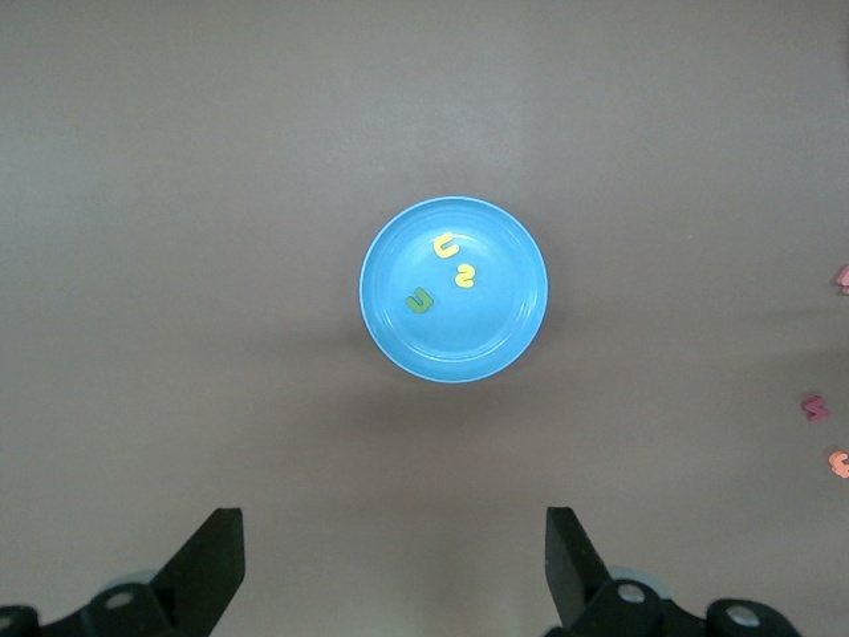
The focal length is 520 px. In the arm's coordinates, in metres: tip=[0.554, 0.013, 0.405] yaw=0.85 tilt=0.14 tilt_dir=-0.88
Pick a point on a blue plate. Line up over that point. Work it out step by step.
Blue plate: pixel (453, 279)
Where the gripper would land: (427, 296)
Gap right in the image ≈ 0.027 m
Gap up in the image ≈ 0.017 m
Image right, in the arm's axes = (cos(yaw), sin(yaw)) = (cos(0.85), sin(0.85)) = (0.660, 0.751)
Image up, in the arm's axes = (-sin(yaw), cos(yaw)) = (-0.751, 0.660)
Move = gap right × image right + gap up × image up = 0.027 × (0.660, 0.751) + 0.017 × (-0.751, 0.660) = (0.005, 0.031) m
New position = tip + move = (0.554, 0.013) + (0.005, 0.031) = (0.559, 0.044) m
Length of the move = √(0.005² + 0.031²) = 0.031 m
Lined up before the move (within 0.02 m)? 0.031 ≥ 0.02, so no
